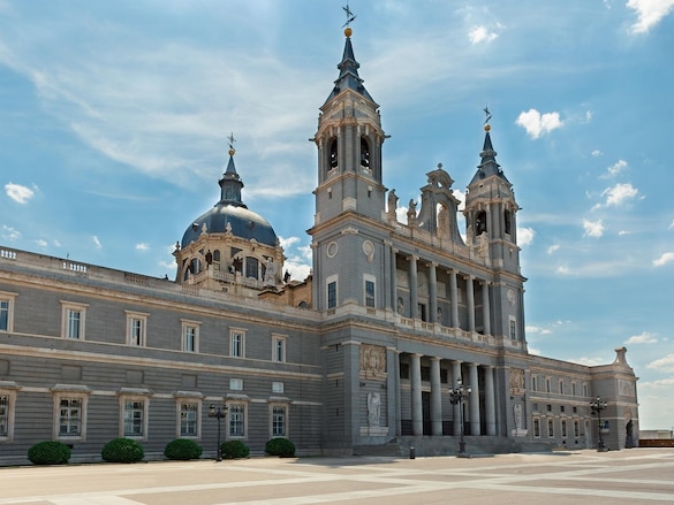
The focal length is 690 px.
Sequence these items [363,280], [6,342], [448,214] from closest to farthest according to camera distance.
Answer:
1. [6,342]
2. [363,280]
3. [448,214]

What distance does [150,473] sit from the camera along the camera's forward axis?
27.4m

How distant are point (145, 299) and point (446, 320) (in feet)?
102

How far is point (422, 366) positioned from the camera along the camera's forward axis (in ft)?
192

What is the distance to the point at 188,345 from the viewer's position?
1696 inches

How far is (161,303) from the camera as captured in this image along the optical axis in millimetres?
41702

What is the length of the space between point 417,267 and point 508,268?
12531 millimetres

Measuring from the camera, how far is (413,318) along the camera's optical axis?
5605cm

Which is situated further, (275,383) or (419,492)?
(275,383)

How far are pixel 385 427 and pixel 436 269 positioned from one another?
691 inches

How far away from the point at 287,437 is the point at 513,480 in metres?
25.3

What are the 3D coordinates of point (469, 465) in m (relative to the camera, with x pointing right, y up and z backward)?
(6.79, -10.93, -35.21)

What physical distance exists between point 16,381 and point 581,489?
27656 mm

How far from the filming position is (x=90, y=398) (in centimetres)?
3749

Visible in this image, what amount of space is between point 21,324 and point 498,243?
150ft

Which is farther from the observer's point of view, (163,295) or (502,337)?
(502,337)

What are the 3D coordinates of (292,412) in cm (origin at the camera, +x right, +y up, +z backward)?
(-313, -1118, -4782)

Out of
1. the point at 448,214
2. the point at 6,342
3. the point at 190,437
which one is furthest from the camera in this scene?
the point at 448,214

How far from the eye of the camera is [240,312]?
46.0 metres

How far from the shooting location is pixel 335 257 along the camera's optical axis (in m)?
51.9

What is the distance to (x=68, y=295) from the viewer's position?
3751 centimetres

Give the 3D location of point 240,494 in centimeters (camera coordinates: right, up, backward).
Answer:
(-269, -674, -1907)

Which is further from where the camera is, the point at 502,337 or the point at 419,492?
the point at 502,337
